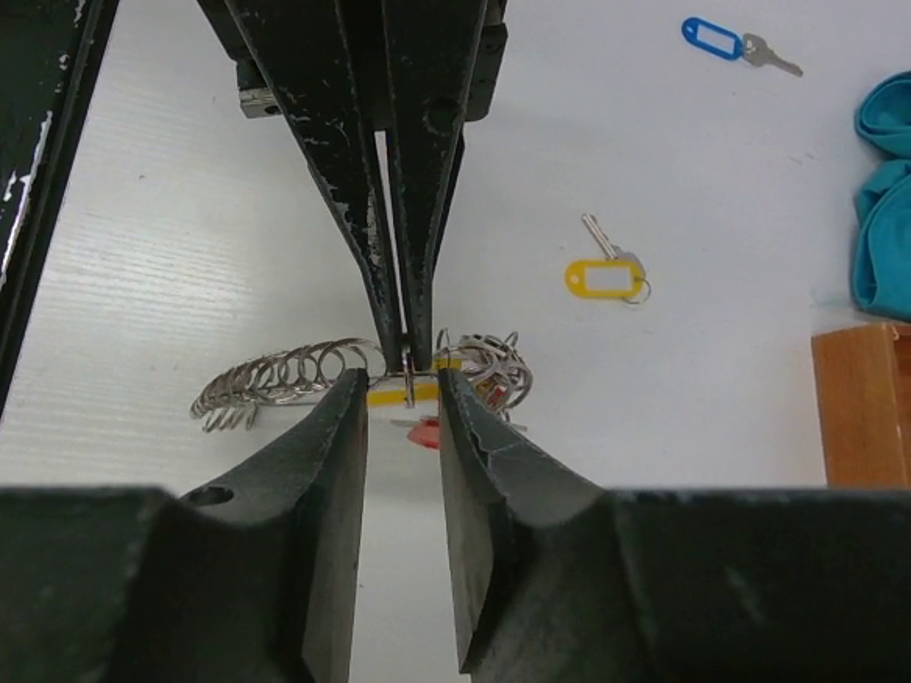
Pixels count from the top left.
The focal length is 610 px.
the blue tag at pixel column 708, row 36 forward distance from tips along the gripper's pointing direction	13 inches.
claw tip to the teal cloth at pixel column 882, row 268 distance	16 inches.
sideways offset of the yellow tag at pixel column 590, row 278 from fingertips	Right 4 inches.
required lateral move for the blue tag at pixel column 708, row 36	Right.
